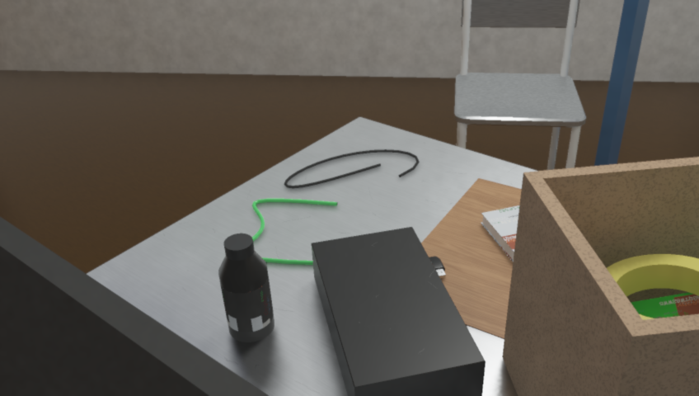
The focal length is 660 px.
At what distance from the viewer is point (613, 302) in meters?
0.42

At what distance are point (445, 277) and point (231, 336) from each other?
0.26 m

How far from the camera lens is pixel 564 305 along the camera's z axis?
1.627ft

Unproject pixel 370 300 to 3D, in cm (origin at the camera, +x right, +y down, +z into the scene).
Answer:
(2.2, 10.7, 68.1)

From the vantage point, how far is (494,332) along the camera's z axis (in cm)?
70.8

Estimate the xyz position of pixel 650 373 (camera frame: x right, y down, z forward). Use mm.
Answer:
(189, 110, 412)

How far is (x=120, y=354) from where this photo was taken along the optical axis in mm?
428

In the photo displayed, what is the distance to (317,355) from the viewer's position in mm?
692

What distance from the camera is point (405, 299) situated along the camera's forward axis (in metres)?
0.68

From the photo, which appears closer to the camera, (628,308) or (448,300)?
(628,308)

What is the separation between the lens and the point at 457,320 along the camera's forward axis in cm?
65.1

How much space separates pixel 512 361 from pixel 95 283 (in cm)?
39.9

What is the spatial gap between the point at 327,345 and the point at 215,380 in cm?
34.1

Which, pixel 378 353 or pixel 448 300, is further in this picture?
pixel 448 300

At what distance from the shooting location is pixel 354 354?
24.30 inches

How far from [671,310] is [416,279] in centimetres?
25.3

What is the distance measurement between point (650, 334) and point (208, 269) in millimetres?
562

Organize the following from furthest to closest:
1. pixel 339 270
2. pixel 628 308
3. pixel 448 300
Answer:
1. pixel 339 270
2. pixel 448 300
3. pixel 628 308

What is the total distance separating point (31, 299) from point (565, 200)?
44.3 cm

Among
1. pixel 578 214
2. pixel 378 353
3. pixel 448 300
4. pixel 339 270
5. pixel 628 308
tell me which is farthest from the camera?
pixel 339 270

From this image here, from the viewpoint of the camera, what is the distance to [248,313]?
0.69 meters

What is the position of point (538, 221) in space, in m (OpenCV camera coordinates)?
(0.154, 0.019, 0.535)

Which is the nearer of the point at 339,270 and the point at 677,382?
the point at 677,382
